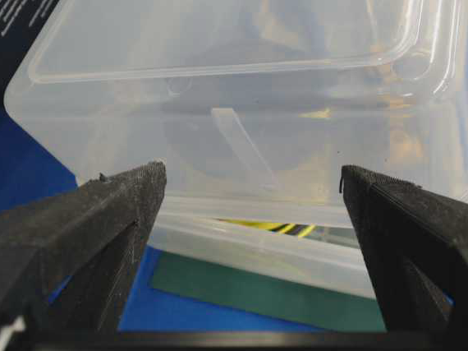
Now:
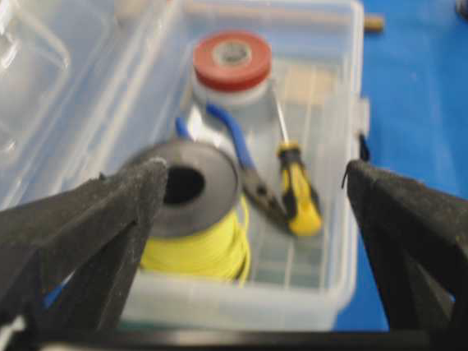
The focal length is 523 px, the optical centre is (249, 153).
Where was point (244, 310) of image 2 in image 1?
[326, 264]
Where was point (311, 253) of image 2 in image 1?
hidden
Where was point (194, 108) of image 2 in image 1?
[261, 2]
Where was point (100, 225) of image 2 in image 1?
on the gripper
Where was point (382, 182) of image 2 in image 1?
on the gripper
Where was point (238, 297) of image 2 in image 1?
[321, 251]
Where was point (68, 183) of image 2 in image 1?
[114, 92]
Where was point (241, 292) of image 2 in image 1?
[326, 245]
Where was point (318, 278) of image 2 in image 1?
hidden
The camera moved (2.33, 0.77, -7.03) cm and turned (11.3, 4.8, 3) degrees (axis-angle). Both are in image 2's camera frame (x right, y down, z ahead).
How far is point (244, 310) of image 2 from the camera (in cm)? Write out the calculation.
Match in image 1: (326, 264)
Lens distortion: small
Without the rotation = (326, 264) rotated by (-11.3, -4.8, -3) degrees = (294, 373)
Disparity in y = 373 - 310 = 63 px
Pixels from centre = 373 - 153 = 220 px
Depth = (focal length * move down - pixels from centre * move ahead) / disparity = (523 * 0.77 - 220 * (-7.03)) / 63 = (402.71 - (-1546.6)) / 63 = 1949.31 / 63 = 30.9 cm
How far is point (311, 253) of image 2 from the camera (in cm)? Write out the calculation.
Match in image 1: hidden, so can't triangulate
Estimated depth ≈ 39.0 cm
